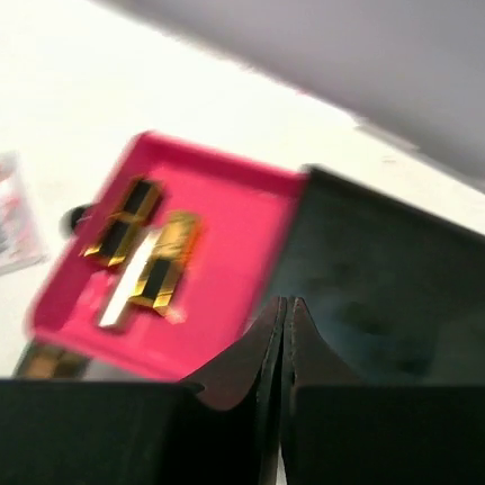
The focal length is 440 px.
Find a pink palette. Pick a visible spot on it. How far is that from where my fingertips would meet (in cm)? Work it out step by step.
Where the fingertips would meet: at (287, 308), depth ≈ 14.9 cm
Pink palette: at (244, 200), depth ≈ 35.2 cm
Ahead = object depth − fingertip depth = 35.2 − 14.9 = 20.3 cm
Right of the fingertips ≈ -4.3 cm
Down from the fingertips ≈ -6.3 cm
Total distance = √(ahead² + right² + down²) = √(20.3² + (-4.3)² + (-6.3)²) = 21.7 cm
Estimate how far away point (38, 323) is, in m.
0.290
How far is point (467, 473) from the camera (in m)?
0.030
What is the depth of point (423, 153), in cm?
58.9
